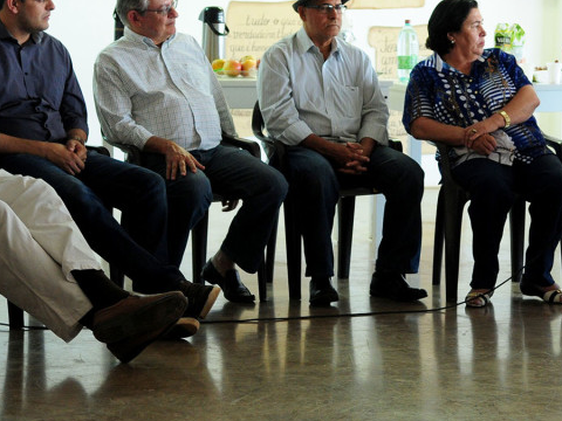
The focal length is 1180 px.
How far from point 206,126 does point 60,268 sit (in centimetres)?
110

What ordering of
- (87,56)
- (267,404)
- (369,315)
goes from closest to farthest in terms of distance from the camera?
(267,404)
(369,315)
(87,56)

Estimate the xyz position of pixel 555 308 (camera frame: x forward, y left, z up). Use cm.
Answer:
(410, -96, -34)

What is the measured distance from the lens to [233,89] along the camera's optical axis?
16.4ft

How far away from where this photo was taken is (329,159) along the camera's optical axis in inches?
170

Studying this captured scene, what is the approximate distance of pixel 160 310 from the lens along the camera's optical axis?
10.6ft

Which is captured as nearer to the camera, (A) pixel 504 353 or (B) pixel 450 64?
(A) pixel 504 353

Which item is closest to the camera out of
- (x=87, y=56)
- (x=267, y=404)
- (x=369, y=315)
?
(x=267, y=404)

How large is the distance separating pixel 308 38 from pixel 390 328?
3.95ft

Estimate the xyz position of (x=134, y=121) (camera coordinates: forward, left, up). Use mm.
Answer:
(4209, 516, 317)

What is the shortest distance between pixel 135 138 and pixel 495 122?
4.15ft

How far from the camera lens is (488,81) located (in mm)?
4282

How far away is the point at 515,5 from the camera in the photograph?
23.7ft

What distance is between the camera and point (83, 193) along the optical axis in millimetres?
3667

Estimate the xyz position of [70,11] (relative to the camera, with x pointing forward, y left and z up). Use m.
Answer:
(6.75, 1.19, 1.13)

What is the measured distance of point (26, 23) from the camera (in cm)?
397

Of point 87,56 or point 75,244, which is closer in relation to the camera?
point 75,244

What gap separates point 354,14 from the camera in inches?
279

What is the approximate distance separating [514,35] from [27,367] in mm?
3042

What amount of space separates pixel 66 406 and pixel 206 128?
1461 mm

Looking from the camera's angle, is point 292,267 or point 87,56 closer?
point 292,267

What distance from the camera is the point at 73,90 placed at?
4.11 m

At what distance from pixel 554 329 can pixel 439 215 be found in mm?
701
